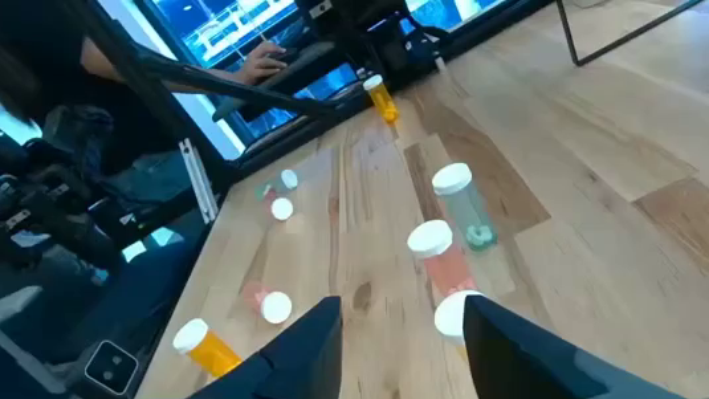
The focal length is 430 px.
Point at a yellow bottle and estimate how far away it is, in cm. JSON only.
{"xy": [374, 85], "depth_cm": 57.6}
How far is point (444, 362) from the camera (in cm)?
25.6
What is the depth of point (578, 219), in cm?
28.5
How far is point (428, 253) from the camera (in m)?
0.242
